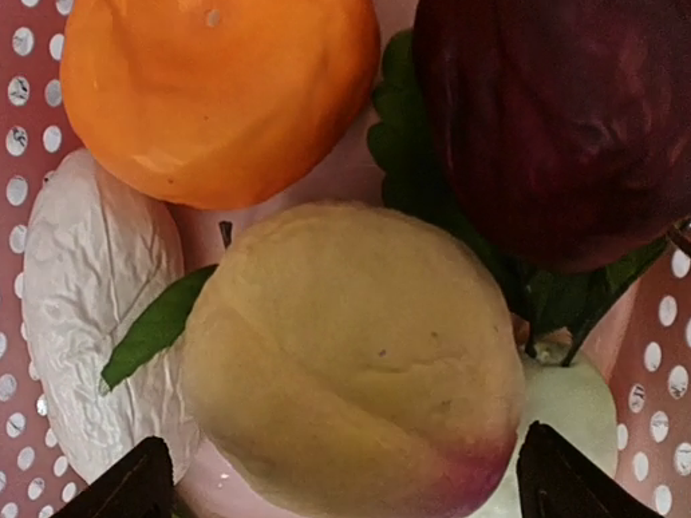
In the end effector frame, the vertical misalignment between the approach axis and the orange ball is 0.082 m up.
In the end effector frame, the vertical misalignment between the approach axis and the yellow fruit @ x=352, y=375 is 0.034 m up.
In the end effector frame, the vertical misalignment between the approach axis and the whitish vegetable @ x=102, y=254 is 0.034 m up.
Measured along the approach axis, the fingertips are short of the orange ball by 0.028 m.
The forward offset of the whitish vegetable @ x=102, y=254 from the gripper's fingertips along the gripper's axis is 0.034 m.
